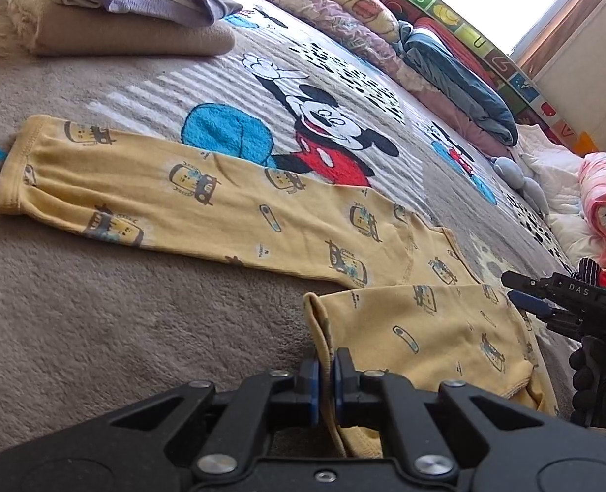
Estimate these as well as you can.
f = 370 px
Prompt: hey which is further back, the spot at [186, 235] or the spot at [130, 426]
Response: spot at [186, 235]

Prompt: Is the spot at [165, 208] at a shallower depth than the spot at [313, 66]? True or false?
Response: true

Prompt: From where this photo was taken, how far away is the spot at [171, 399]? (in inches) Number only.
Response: 3.2

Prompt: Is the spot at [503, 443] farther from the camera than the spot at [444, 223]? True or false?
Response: false

